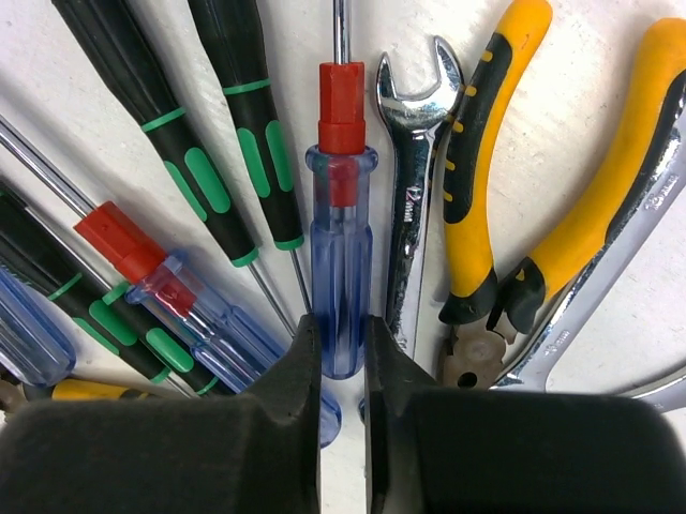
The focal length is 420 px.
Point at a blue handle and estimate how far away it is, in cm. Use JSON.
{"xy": [339, 230], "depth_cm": 12.2}
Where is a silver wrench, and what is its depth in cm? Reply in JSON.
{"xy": [418, 118], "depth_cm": 11.9}
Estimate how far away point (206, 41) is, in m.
0.10
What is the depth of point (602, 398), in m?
0.04
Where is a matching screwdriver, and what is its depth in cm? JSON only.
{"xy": [105, 29], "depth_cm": 10.2}
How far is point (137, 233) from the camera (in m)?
0.13
